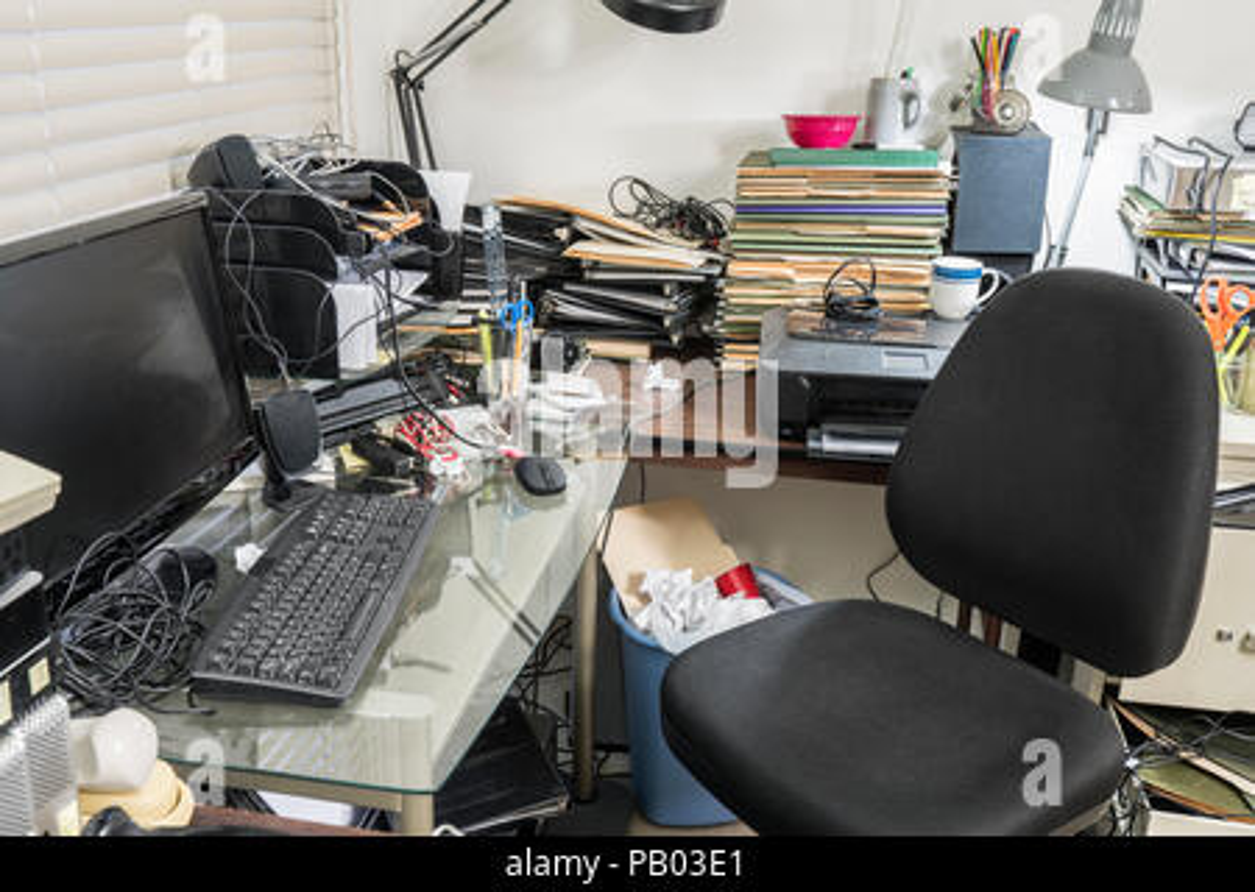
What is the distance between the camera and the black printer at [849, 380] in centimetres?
approximately 225 centimeters
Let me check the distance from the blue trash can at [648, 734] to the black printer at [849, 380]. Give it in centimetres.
approximately 57 centimeters
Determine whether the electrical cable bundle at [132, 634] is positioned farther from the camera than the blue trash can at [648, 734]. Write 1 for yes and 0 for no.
0
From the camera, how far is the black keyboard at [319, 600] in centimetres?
approximately 179 centimeters
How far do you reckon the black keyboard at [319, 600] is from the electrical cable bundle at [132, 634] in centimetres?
approximately 18 centimeters
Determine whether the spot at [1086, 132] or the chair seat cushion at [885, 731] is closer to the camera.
the chair seat cushion at [885, 731]
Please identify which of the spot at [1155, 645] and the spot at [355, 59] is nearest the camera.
the spot at [1155, 645]
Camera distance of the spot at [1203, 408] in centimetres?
approximately 184 centimeters
